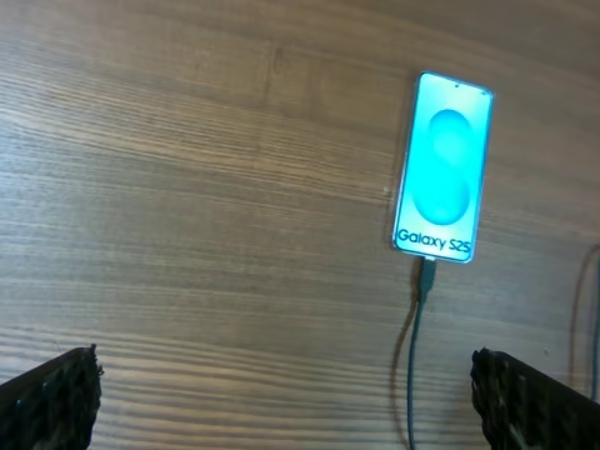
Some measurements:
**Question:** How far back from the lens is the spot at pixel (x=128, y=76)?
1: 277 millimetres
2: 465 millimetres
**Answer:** 1

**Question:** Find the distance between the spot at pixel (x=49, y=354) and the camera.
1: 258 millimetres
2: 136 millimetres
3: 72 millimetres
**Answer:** 1

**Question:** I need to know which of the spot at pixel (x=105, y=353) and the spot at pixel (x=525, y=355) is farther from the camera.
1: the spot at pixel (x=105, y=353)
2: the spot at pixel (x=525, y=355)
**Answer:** 2

